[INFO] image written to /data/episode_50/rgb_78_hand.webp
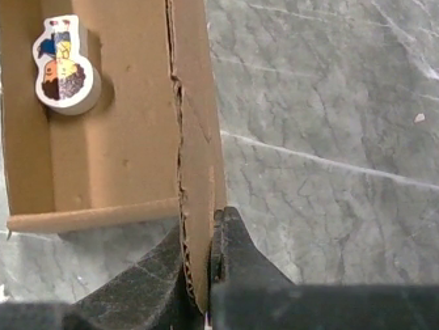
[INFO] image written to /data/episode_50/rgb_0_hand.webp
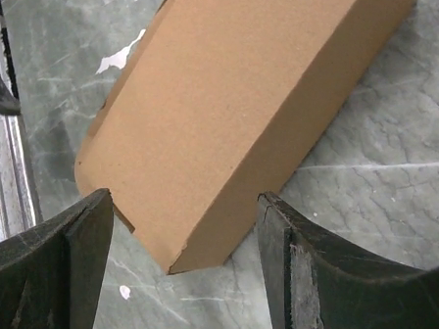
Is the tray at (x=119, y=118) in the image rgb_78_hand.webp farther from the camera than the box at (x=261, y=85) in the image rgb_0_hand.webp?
yes
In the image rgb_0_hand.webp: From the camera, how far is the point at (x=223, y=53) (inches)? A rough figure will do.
approx. 7 in
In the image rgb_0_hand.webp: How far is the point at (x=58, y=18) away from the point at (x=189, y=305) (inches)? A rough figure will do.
approx. 11 in
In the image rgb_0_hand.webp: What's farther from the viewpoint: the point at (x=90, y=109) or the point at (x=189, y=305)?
the point at (x=90, y=109)
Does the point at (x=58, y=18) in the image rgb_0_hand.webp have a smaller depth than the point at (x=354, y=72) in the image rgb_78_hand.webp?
no
